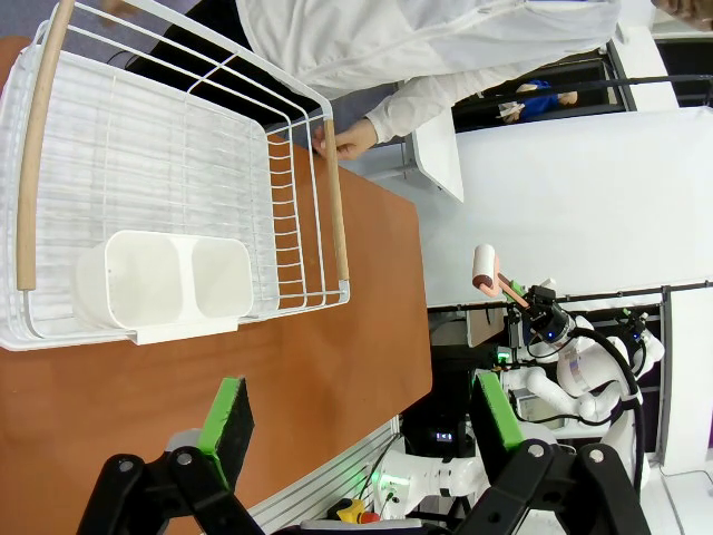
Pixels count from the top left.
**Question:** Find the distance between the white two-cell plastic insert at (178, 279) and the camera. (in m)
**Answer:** 0.320 metres

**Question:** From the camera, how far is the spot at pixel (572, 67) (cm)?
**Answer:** 259.7 centimetres

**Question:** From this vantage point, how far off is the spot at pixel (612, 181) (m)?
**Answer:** 1.810 metres

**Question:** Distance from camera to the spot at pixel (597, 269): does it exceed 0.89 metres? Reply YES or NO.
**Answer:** YES

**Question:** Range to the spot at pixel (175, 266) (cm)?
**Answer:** 31.9 centimetres

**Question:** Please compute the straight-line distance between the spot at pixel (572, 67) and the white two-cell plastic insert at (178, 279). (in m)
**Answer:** 3.371 metres

